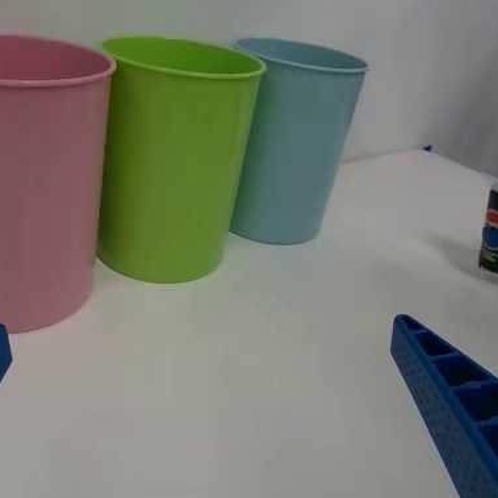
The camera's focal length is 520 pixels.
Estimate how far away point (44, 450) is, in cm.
34.0
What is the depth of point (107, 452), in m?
0.346
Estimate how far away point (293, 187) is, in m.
0.600
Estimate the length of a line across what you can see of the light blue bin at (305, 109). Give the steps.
True size ≈ 25.8 cm
Opposite edges: (297, 242), (301, 44)
Size in the image = √((301 − 297)² + (242 − 44)²) = 198 px
